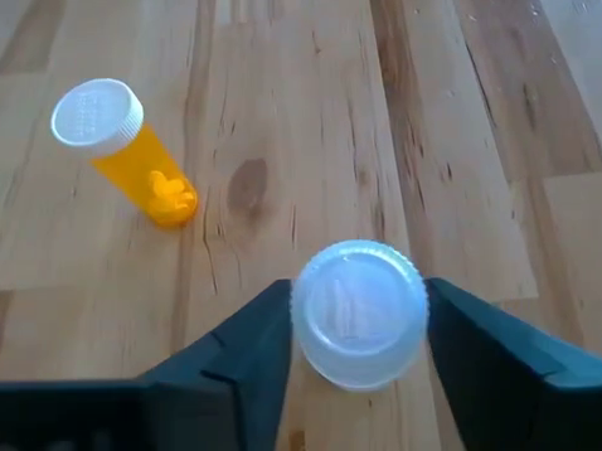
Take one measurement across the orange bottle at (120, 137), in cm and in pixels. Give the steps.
Real size: about 6.0 cm
Edges: (67, 92), (196, 201)
Size in the image = sqrt((196 - 67)^2 + (201 - 92)^2) = 169 px
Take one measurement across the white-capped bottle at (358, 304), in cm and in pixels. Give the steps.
Real size: about 3.6 cm
Edges: (358, 239), (358, 391)
Size in the image = 391 - 239 = 152 px
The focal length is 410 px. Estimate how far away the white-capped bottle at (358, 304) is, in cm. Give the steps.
Depth = focal length * real size / size in the image = 410 * 3.6 / 152 = 9.7 cm
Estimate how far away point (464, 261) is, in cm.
15.4
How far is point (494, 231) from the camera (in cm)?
15.8
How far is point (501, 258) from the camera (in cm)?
15.3
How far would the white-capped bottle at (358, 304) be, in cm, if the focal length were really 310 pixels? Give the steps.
Depth = focal length * real size / size in the image = 310 * 3.6 / 152 = 7.3 cm
